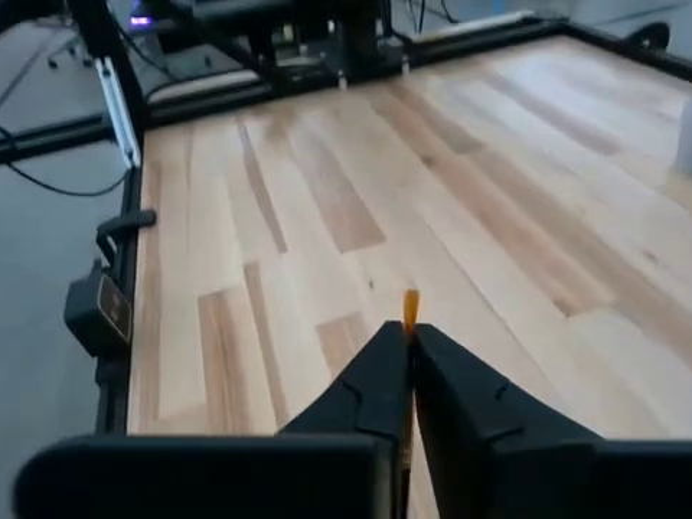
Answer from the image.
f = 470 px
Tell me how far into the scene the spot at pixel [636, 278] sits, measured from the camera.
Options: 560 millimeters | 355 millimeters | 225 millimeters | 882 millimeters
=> 355 millimeters
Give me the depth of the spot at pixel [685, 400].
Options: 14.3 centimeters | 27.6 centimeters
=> 27.6 centimeters
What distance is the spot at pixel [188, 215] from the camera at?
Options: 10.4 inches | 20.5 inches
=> 20.5 inches
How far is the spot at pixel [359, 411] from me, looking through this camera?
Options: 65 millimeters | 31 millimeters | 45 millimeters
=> 65 millimeters
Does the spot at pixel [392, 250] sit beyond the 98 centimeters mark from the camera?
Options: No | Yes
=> No
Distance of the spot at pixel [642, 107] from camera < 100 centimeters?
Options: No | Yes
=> Yes
